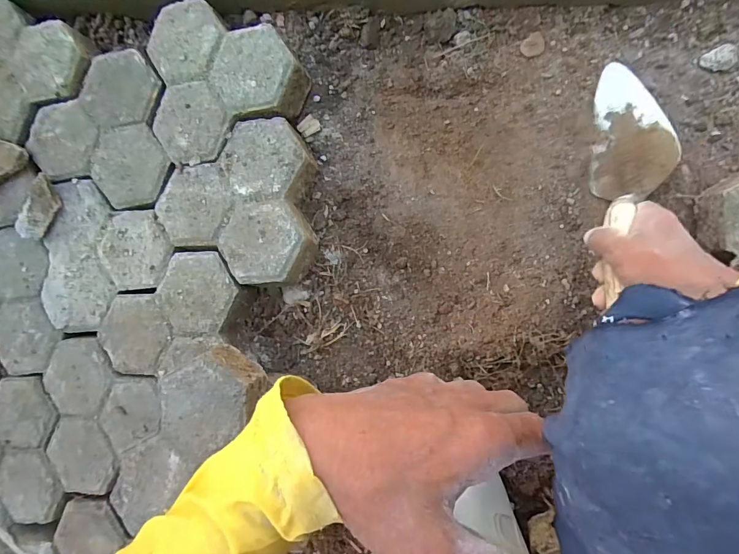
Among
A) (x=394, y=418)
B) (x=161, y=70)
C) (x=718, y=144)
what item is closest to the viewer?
(x=394, y=418)

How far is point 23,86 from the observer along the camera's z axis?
51.5 cm

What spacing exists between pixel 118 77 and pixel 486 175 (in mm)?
464

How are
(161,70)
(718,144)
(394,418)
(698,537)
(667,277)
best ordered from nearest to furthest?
(698,537)
(394,418)
(667,277)
(718,144)
(161,70)

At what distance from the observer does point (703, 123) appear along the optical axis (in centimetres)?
45.1

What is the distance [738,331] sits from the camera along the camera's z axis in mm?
134

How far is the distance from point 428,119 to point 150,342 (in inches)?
17.06

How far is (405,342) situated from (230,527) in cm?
34.5

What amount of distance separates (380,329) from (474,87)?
1.034 ft

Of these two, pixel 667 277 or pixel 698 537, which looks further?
pixel 667 277

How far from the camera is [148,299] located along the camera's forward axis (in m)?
0.501

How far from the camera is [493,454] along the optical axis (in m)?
0.193

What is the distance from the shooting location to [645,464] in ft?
0.444

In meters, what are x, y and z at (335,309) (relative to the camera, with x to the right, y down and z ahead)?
(-0.043, 0.041, 0.514)

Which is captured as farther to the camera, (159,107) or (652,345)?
(159,107)

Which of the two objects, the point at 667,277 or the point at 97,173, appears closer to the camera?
the point at 667,277

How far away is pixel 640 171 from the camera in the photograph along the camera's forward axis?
16.52 inches

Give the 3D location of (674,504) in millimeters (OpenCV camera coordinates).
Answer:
(97, 72, 130)

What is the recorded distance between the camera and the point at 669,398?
5.36 inches

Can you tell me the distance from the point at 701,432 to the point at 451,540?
10.7 cm

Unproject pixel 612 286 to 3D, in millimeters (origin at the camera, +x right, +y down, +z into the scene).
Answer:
(218, 9, 369)

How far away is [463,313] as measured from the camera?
48.7 centimetres

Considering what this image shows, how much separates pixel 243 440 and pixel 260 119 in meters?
0.402
